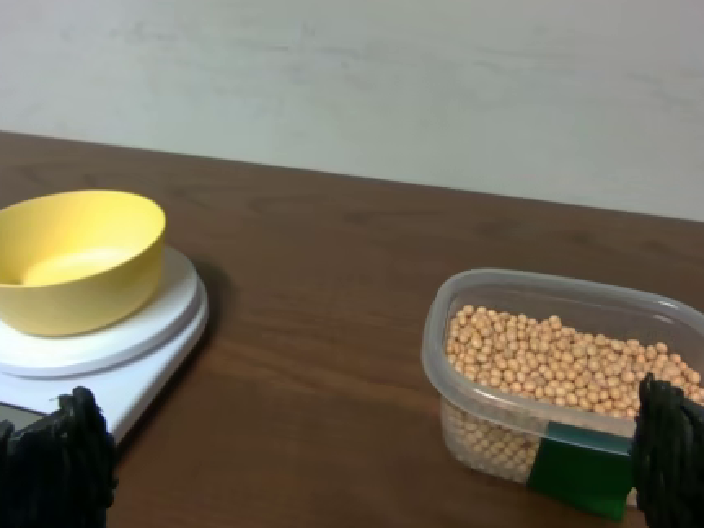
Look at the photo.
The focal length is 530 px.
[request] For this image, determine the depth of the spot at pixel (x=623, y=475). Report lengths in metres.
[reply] About 0.249 metres from the camera.
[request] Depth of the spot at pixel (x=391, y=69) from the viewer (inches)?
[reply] Looks like 22.0 inches.
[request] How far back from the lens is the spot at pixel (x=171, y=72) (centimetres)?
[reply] About 62.0 centimetres.
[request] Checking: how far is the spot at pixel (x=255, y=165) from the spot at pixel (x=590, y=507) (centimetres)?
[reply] Somewhere around 51.3 centimetres.
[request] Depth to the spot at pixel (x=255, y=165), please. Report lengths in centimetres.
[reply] The camera is 64.8 centimetres from the spot at pixel (x=255, y=165).
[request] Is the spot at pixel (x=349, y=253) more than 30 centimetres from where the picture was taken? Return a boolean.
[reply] true
